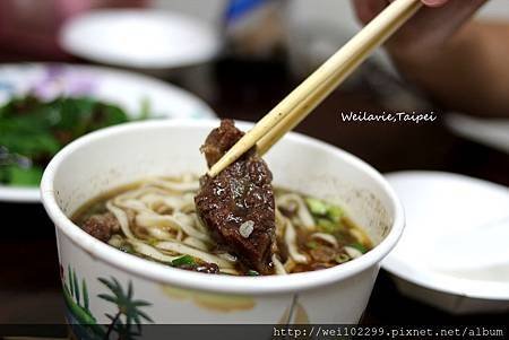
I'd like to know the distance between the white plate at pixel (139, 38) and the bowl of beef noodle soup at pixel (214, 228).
~0.522 meters
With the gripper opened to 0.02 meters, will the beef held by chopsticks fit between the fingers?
no
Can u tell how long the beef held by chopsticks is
Probably 0.063 meters.
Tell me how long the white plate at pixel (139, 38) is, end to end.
Roughly 0.144 meters at its longest.
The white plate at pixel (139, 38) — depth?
The white plate at pixel (139, 38) sits about 0.879 meters away.
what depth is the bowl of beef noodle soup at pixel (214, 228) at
Its depth is about 0.386 meters.
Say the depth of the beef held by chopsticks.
I'd say 0.387 meters.
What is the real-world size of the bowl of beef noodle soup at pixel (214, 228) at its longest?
Probably 0.145 meters.
